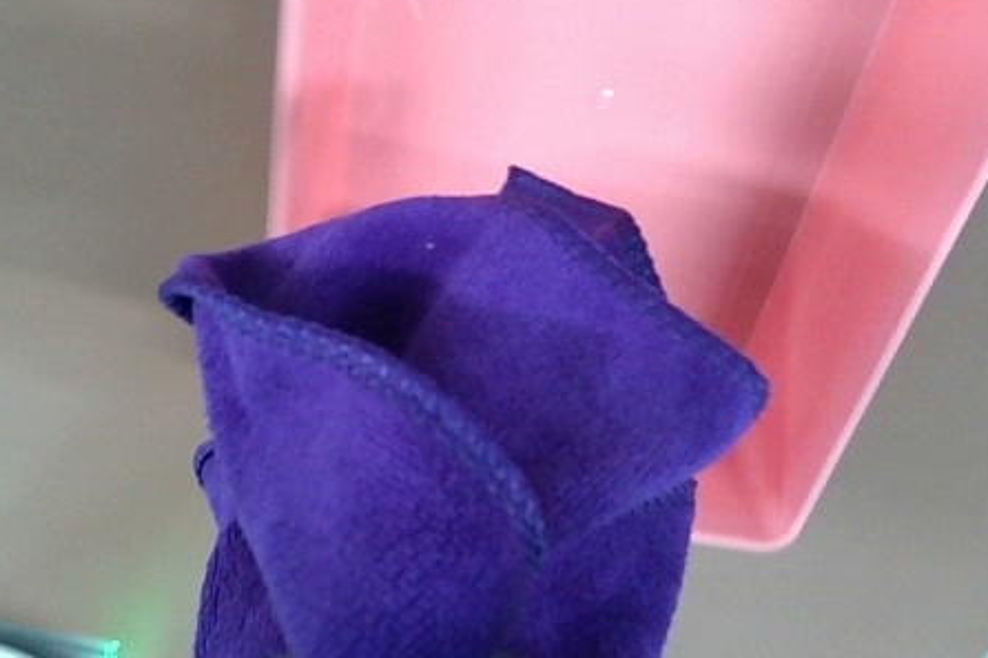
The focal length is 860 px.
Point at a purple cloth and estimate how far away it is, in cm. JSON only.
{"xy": [371, 481], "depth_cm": 12.3}
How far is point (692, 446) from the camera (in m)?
0.15
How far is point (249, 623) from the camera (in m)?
0.15
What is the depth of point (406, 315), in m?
0.16
